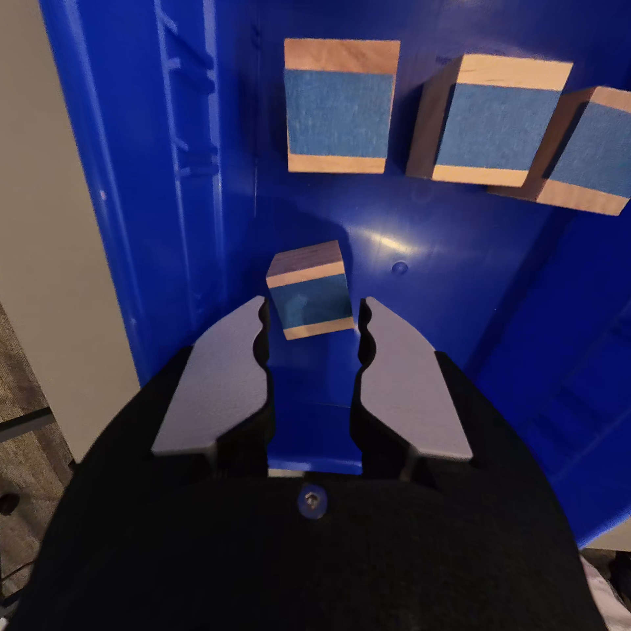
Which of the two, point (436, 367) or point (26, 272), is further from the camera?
Point (26, 272)

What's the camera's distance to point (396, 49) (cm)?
8.9 cm

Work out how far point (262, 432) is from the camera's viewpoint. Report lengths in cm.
7.3 cm

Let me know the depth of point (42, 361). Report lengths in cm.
20.5 cm

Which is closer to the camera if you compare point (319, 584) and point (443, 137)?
Point (319, 584)

